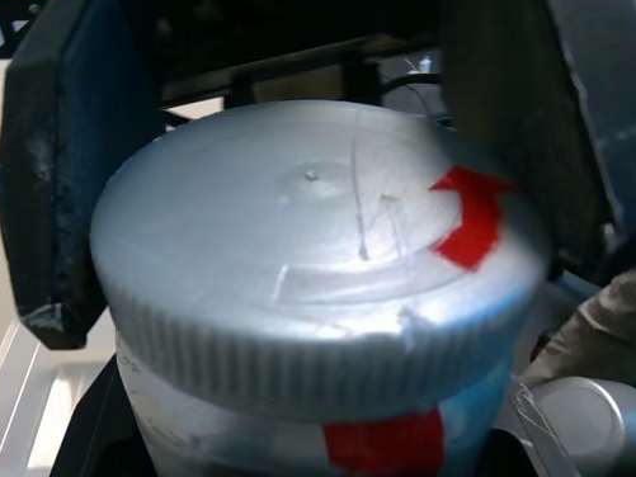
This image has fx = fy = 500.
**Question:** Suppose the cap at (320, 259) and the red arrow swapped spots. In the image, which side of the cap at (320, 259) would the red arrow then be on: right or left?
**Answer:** left

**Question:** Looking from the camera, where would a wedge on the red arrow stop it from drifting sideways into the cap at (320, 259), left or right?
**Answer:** left

